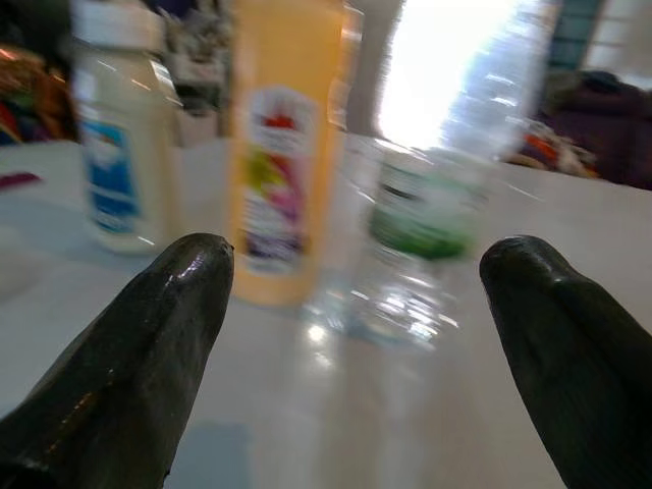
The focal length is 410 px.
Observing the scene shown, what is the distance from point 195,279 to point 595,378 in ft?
0.228

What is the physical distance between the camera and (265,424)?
0.527 ft

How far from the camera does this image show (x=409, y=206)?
0.187 meters

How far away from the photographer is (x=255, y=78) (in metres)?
0.176

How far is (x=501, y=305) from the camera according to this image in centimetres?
9.3

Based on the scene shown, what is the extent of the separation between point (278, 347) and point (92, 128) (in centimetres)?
15.6

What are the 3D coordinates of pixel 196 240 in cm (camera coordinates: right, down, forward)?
(-2.9, 0.1, 9.2)

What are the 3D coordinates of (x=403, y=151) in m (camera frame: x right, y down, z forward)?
(0.035, -0.038, 0.183)

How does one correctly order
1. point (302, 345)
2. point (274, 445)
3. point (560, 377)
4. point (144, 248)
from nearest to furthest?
point (560, 377), point (274, 445), point (302, 345), point (144, 248)

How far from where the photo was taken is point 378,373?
0.196 m

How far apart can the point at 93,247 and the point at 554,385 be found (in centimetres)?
26.4

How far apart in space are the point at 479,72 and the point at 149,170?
0.600 ft

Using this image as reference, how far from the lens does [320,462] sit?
15.0 cm

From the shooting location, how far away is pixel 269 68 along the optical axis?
174 mm

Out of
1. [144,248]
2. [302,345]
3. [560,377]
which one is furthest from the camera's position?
[144,248]

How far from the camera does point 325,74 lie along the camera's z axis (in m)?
0.181

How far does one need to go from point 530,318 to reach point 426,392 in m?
0.120

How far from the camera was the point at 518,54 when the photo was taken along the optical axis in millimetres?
168

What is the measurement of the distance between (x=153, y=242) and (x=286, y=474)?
0.169 meters

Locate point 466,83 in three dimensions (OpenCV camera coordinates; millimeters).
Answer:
(56, -62, 166)

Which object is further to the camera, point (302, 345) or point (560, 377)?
point (302, 345)

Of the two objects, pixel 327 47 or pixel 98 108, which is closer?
pixel 327 47

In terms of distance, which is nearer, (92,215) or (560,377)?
(560,377)
